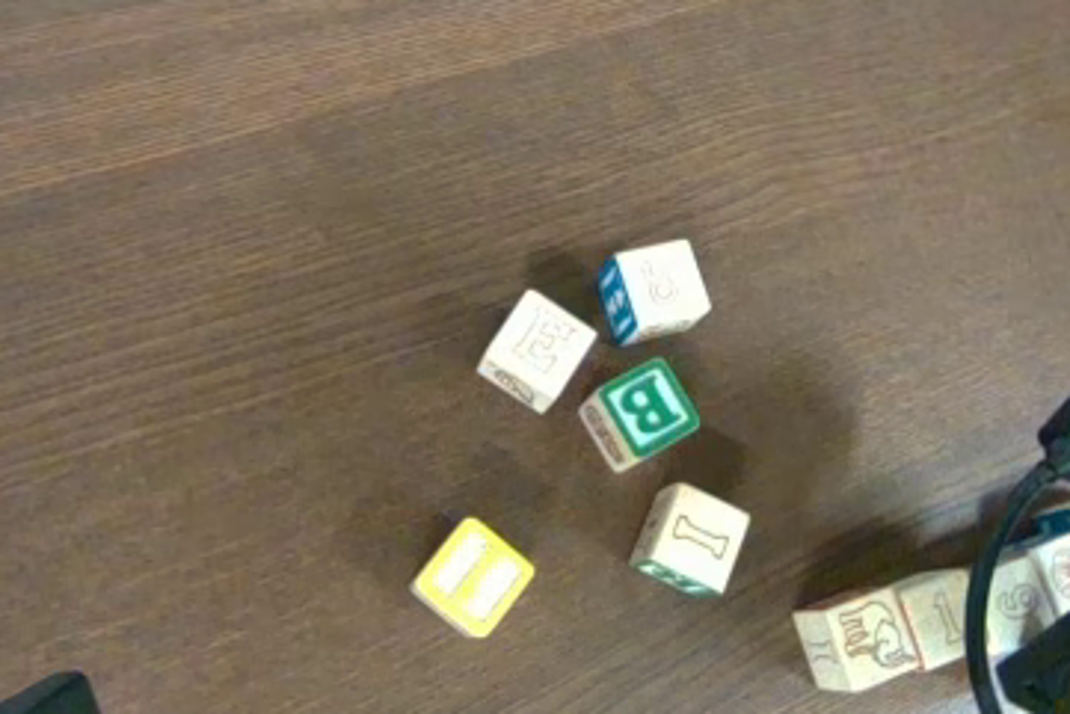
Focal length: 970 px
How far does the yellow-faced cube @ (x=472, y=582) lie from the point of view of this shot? 32.0 centimeters
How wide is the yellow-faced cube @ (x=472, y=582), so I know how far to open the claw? 3.0 centimeters
